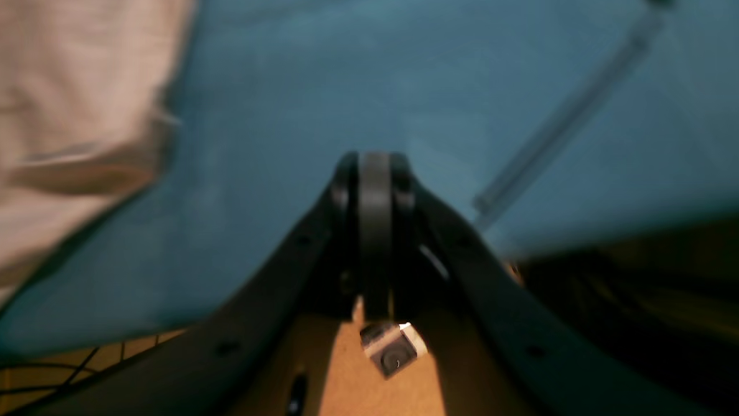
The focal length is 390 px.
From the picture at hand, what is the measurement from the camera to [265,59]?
0.776ft

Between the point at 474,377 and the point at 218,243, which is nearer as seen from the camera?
the point at 474,377

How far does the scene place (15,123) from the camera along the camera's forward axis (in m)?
0.240

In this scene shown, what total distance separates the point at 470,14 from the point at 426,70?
43mm

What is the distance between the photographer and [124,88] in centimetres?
23.4

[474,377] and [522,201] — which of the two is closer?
[474,377]

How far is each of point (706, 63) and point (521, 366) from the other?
10.31 inches

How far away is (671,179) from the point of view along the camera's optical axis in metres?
0.215

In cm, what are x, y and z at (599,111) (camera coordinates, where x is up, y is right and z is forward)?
(5.6, 13.3, 22.1)

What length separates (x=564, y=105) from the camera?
0.223 metres

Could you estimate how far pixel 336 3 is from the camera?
236mm

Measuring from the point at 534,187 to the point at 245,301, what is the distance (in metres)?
0.194

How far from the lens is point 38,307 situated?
0.766ft

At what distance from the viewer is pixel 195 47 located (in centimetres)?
23.9

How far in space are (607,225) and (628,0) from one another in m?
0.134

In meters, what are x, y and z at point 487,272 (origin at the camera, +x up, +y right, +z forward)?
(-0.012, 0.022, 0.072)

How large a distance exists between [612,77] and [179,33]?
0.257 meters

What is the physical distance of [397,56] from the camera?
0.231 m

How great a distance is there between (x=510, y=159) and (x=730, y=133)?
0.125 metres

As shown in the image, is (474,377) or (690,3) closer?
(474,377)

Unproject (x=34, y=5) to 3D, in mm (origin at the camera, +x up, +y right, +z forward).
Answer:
(126, -207, 247)
